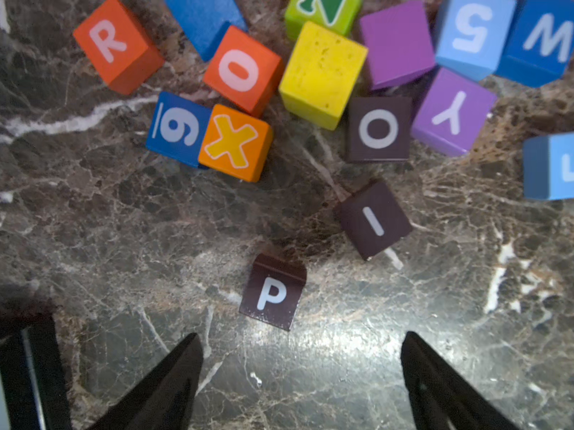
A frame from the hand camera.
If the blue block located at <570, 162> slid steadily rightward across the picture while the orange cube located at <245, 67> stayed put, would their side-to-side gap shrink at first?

no

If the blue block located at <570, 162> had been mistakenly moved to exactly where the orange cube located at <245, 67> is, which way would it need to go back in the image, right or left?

right

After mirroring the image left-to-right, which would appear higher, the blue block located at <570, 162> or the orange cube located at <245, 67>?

the orange cube

